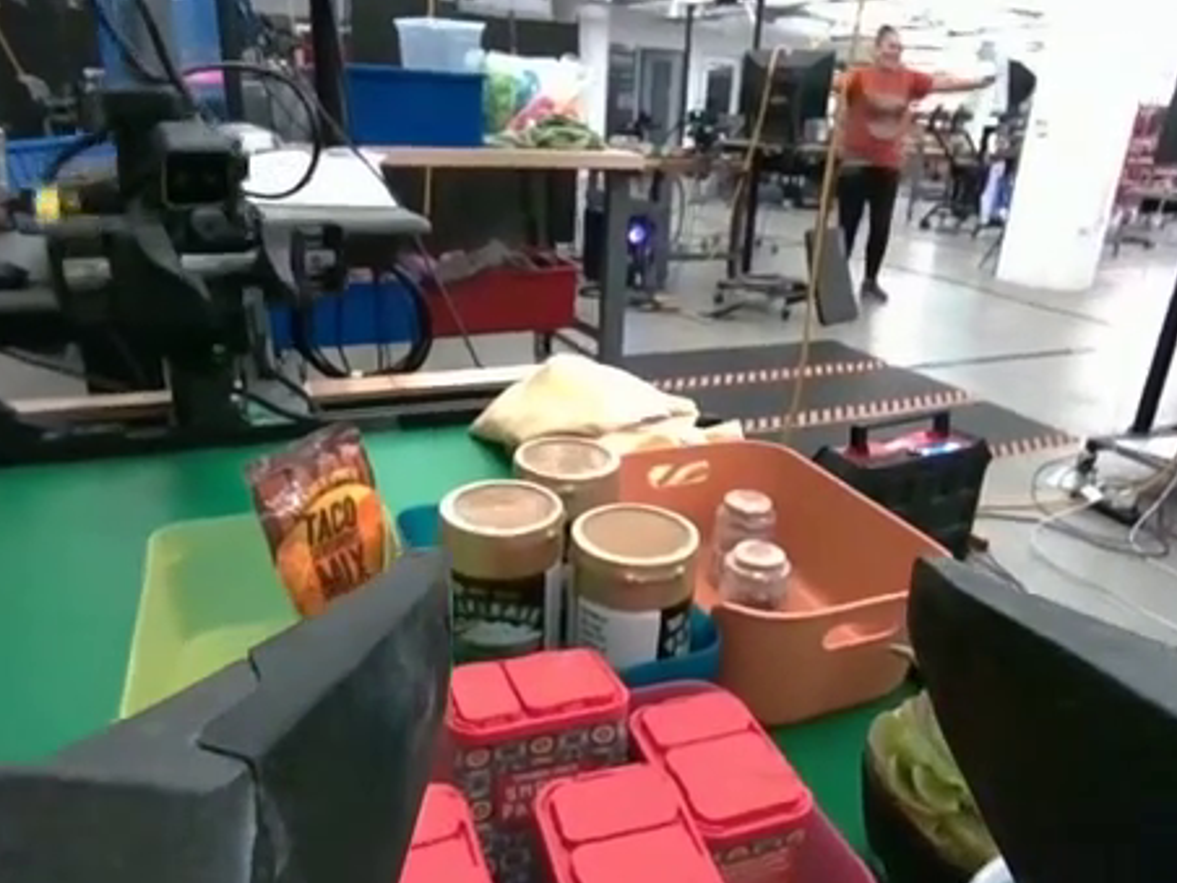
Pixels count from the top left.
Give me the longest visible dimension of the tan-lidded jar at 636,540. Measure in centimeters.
About 8 cm
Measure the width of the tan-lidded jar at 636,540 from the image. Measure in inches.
About 2 in
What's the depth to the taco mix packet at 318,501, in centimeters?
About 45 cm
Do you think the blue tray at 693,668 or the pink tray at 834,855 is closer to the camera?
The pink tray
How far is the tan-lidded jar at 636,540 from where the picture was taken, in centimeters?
About 39 cm
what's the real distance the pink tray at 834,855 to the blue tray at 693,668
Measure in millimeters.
About 113 mm
